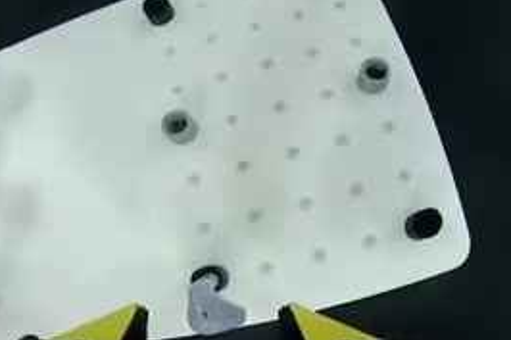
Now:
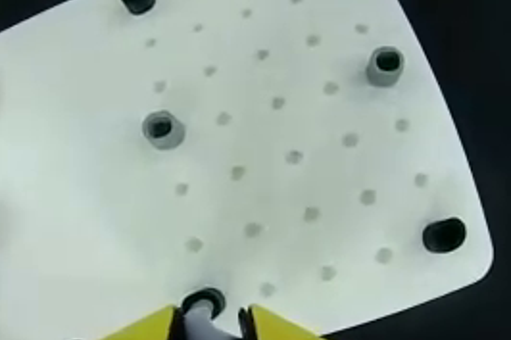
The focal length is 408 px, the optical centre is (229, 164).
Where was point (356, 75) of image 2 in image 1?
[349, 83]
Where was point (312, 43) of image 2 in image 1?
[311, 54]
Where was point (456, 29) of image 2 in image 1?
[442, 43]
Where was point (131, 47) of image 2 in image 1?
[152, 54]
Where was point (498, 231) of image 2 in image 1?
[476, 224]
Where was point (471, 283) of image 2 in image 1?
[450, 269]
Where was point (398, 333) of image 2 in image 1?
[383, 313]
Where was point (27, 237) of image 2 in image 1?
[53, 220]
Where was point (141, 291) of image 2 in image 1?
[155, 268]
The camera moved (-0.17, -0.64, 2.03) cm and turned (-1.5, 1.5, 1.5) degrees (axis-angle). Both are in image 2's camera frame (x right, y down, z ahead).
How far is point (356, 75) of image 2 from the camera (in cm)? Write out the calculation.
In image 1: (349, 83)
Lens distortion: too large to triangulate
Estimated depth ≈ 13.7 cm
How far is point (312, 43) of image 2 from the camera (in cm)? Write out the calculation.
In image 1: (311, 54)
Lens distortion: too large to triangulate
Estimated depth ≈ 14.2 cm
